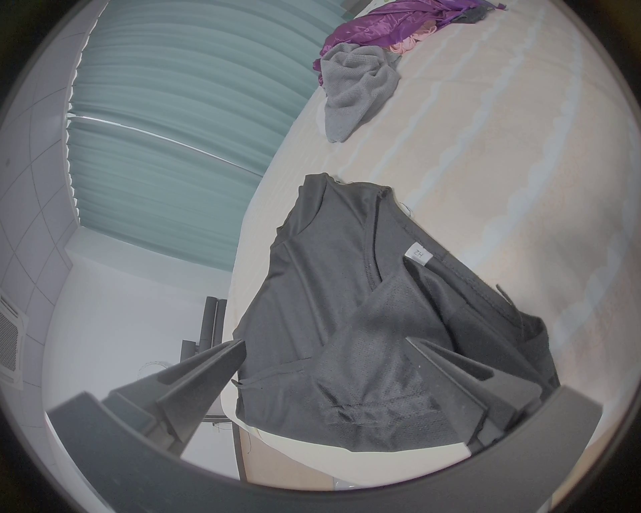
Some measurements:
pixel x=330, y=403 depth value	14.3 centimetres
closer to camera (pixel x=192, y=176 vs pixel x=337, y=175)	pixel x=337, y=175
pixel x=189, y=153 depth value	119.9 centimetres
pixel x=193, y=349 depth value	163.7 centimetres
